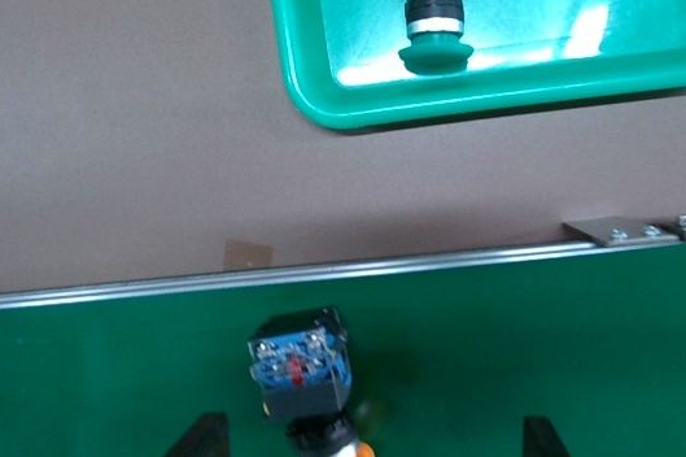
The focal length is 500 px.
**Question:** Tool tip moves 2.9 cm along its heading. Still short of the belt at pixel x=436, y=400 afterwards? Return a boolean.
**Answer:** true

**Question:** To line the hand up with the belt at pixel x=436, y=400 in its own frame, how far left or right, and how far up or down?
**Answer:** right: 2.2 cm; down: 2.2 cm

